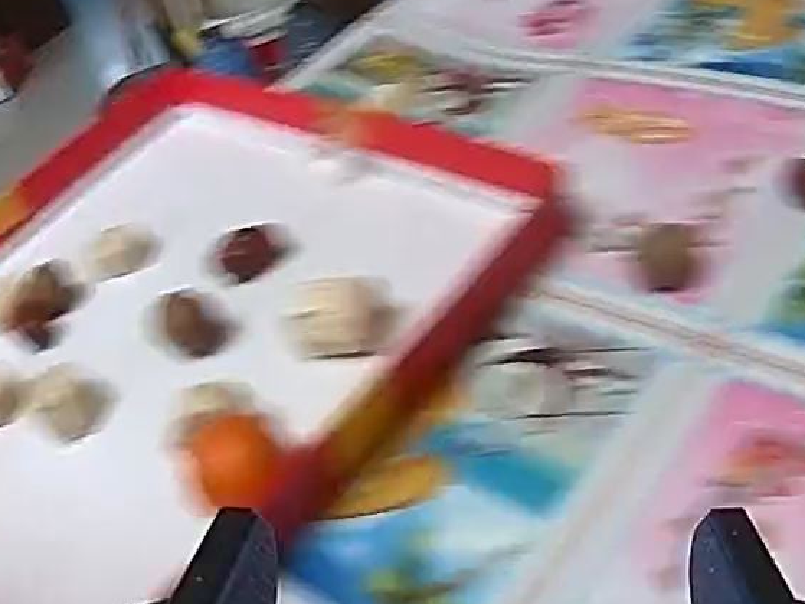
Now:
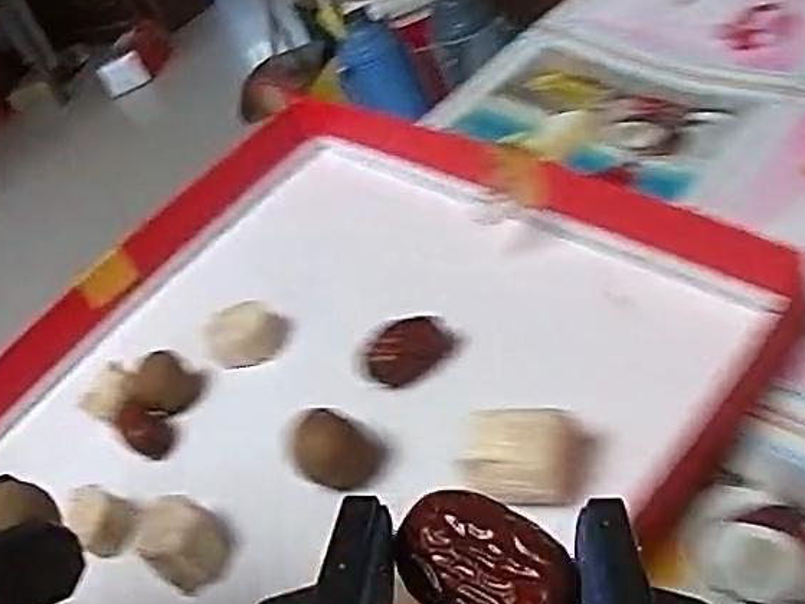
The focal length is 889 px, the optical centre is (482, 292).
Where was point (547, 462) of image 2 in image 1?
[348, 315]
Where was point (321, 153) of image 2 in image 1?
[186, 116]
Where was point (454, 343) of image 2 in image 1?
[290, 248]
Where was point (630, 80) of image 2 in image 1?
[443, 58]
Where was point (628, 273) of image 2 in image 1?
[430, 195]
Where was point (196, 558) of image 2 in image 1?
[83, 406]
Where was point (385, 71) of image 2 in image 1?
hidden
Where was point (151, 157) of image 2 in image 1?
[10, 171]
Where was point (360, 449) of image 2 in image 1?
[209, 326]
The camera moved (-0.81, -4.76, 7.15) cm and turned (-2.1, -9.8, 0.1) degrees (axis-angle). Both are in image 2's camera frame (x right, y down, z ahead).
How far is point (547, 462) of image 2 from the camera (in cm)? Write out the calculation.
Match in image 1: (348, 315)
Lens distortion: small
With the camera's turn undone = (348, 315) rotated by (2.1, 9.8, -0.1) degrees = (501, 282)
Shift in y = 282 - 462 = -180 px
Pixels from centre = 282 - 292 = -10 px
Depth = (focal length × move down - pixels from centre × move ahead) / shift = (889 × (-4.76) - (-10) × 7.15) / (-180) = (-4231.64 - (-71.5)) / (-180) = -4160.14 / (-180) = 23.1 cm
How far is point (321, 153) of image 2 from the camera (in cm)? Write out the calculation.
Match in image 1: (186, 116)
Lens distortion: too large to triangulate
Depth by eye ≈ 41.8 cm
